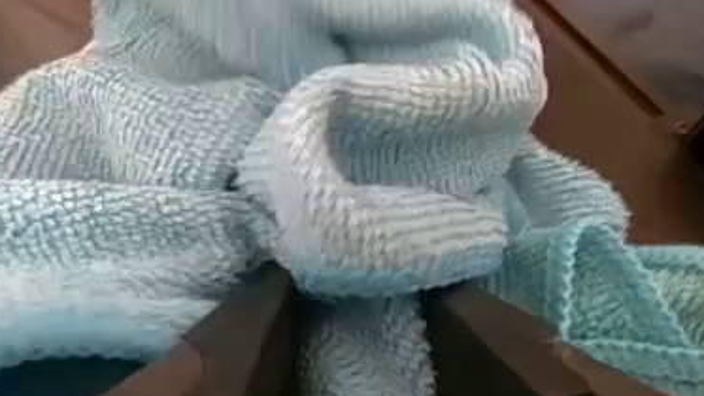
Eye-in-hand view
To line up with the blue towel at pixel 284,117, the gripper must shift left.
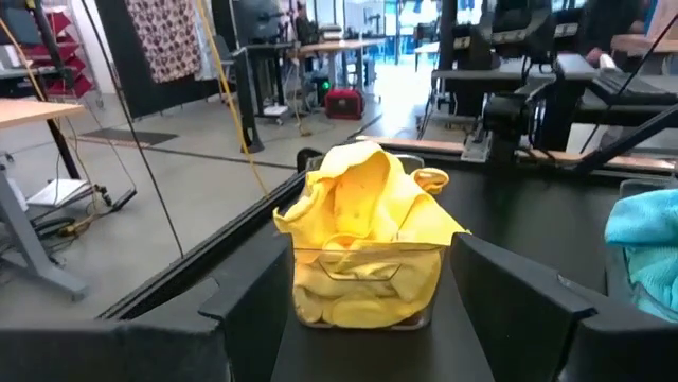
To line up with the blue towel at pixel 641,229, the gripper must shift right.
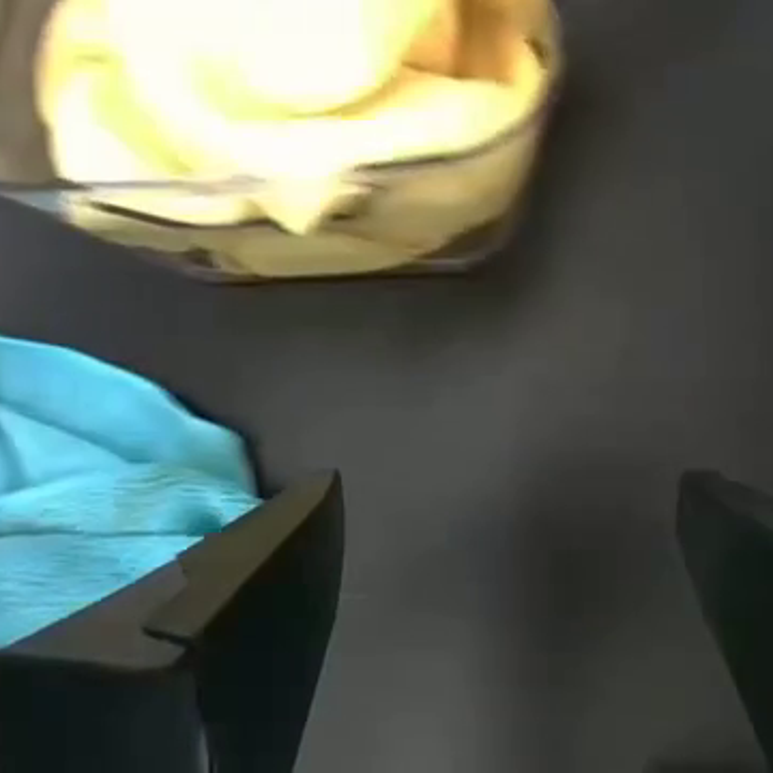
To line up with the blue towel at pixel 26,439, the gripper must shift left.
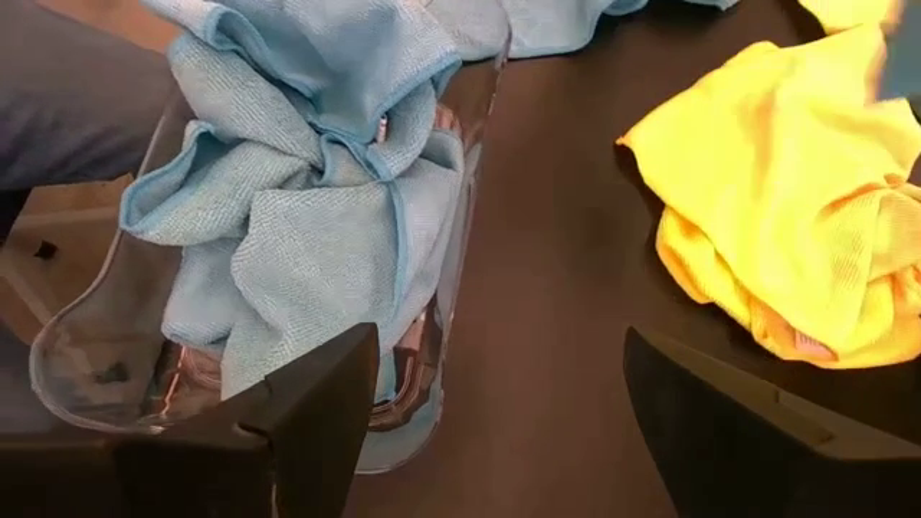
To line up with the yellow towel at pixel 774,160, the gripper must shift right.
